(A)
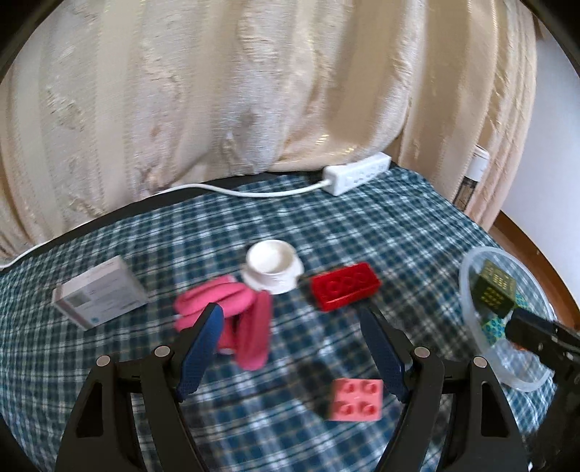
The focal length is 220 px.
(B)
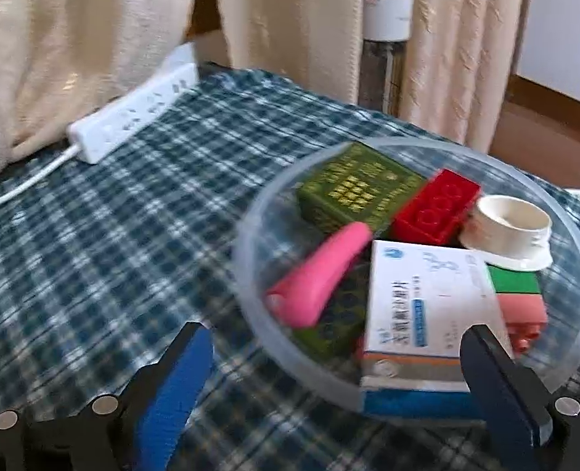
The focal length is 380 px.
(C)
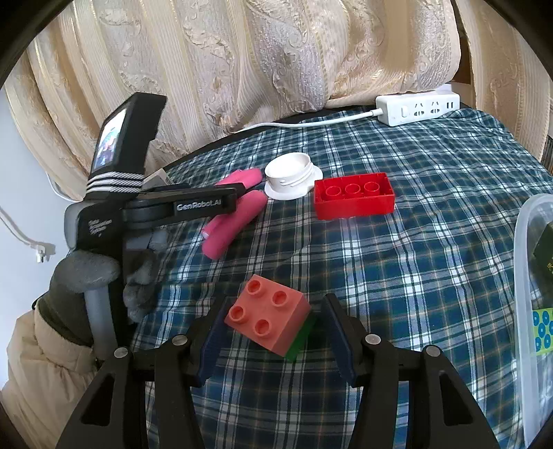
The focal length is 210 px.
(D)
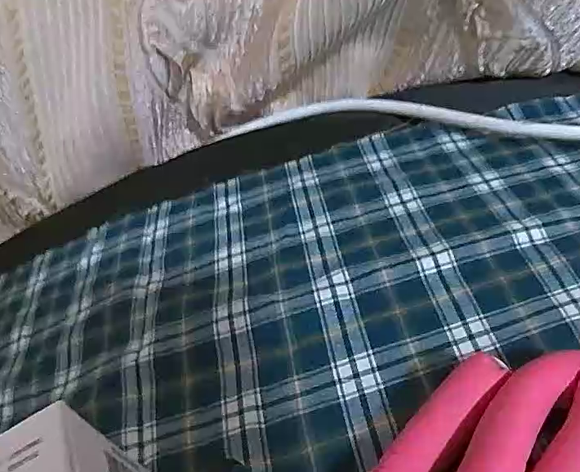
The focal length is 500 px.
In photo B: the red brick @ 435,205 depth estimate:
9 inches
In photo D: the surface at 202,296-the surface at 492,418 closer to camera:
the surface at 492,418
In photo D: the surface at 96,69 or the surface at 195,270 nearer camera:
the surface at 195,270
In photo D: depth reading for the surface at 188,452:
6 inches
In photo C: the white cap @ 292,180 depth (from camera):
8 inches
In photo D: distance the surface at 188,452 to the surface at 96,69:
8 inches
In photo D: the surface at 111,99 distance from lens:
10 inches
